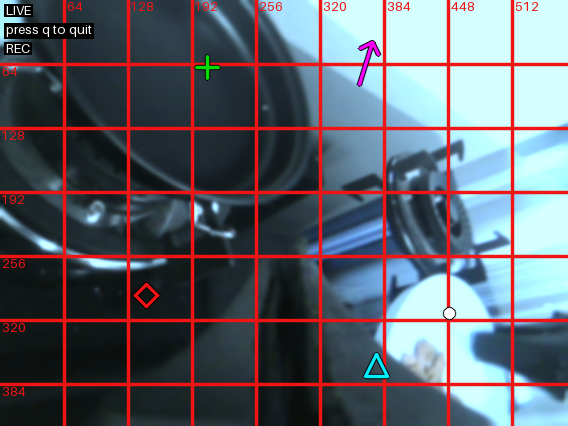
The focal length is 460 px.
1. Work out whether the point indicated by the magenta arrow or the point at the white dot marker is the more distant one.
The point indicated by the magenta arrow.
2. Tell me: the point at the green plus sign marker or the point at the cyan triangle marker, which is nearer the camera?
The point at the cyan triangle marker.
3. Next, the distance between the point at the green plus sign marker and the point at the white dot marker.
Roughly 26.8 cm.
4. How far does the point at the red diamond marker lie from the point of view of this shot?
Roughly 26.9 cm.
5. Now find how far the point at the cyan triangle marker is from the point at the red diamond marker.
Roughly 21.9 cm.
